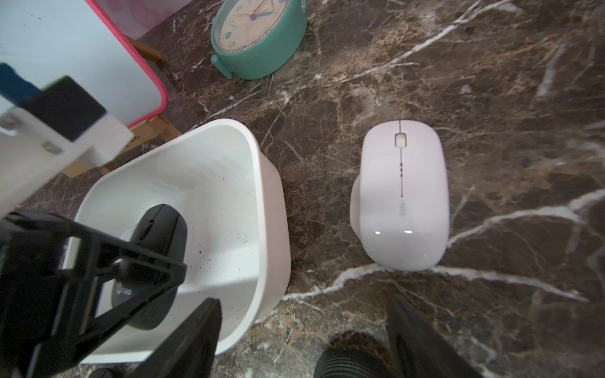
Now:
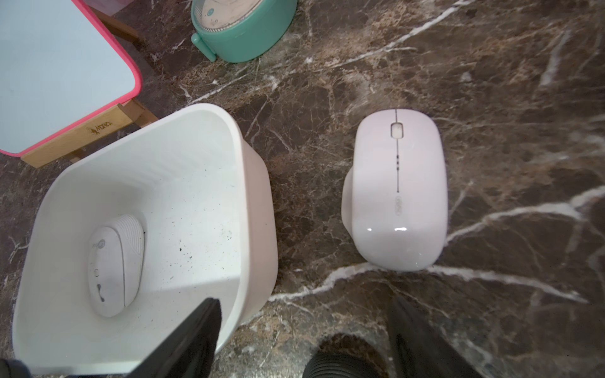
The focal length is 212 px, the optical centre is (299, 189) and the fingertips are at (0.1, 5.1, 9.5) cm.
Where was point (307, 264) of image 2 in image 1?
[318, 265]
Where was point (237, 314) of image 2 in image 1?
[254, 312]
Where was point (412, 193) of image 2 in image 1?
[416, 197]
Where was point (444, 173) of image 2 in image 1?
[445, 179]
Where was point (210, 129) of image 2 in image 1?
[228, 142]
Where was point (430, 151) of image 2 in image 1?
[432, 159]
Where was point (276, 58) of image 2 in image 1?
[288, 74]
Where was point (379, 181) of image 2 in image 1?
[384, 186]
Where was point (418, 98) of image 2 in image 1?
[421, 109]
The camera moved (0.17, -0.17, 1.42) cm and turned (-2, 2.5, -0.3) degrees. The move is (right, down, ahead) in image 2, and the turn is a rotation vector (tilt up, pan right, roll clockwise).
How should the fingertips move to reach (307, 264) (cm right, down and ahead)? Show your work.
Match in image 1: (318, 265)
Lens distortion: small
Corrected for the turn = (318, 265) rotated by (2, -2.5, 0.3) degrees = (308, 257)
Parallax in y = 257 - 264 = -7 px, too small to triangulate
Depth by eye ≈ 17.4 cm
Right of the camera ≈ 0.6 cm
Down from the camera ≈ 5.7 cm
Offset = (right, down, depth) - fingertips = (0.6, 5.7, 17.4) - (0.1, 5.1, 9.5) = (0.5, 0.6, 7.9) cm
Between the fingers? no
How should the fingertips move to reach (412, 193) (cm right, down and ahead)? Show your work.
Match in image 1: (416, 197)
Lens distortion: small
Corrected for the turn = (416, 197) rotated by (2, -2.5, 0.3) degrees = (404, 190)
Parallax in x = 404 - 412 = -8 px, too small to triangulate
Depth by eye ≈ 13.0 cm
Right of the camera = (x - centre x) * depth / focal length = (412 - 299) * 13.0 / 212 = 6.9 cm
Down from the camera = (y - centre y) * depth / focal length = (193 - 189) * 13.0 / 212 = 0.2 cm
Offset = (right, down, depth) - fingertips = (6.9, 0.2, 13.0) - (0.1, 5.1, 9.5) = (6.8, -4.9, 3.5) cm
Between the fingers? no
